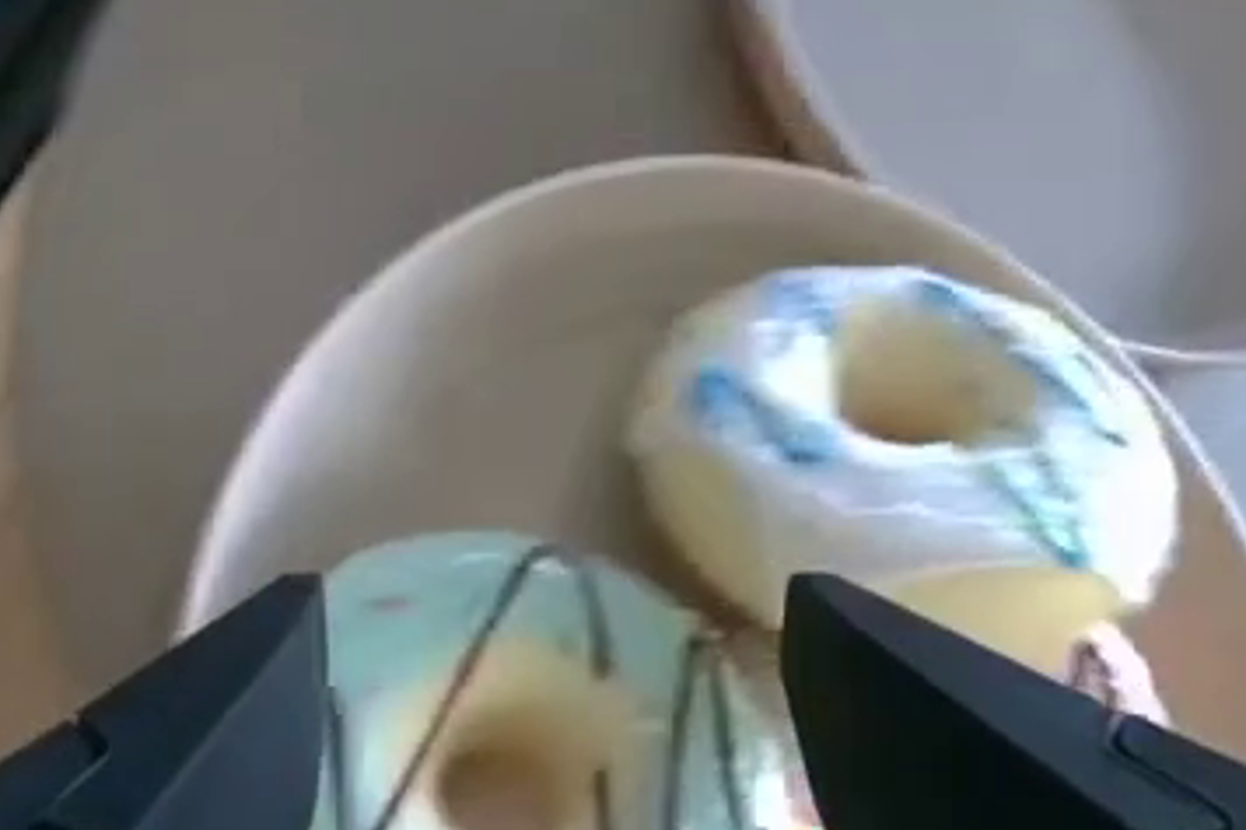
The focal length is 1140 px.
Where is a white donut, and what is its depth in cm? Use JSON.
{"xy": [855, 439], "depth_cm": 16.7}
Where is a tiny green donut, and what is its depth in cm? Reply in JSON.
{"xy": [537, 684], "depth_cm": 14.4}
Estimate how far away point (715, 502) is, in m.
0.170
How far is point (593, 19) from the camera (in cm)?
25.4
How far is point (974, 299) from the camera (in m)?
0.193
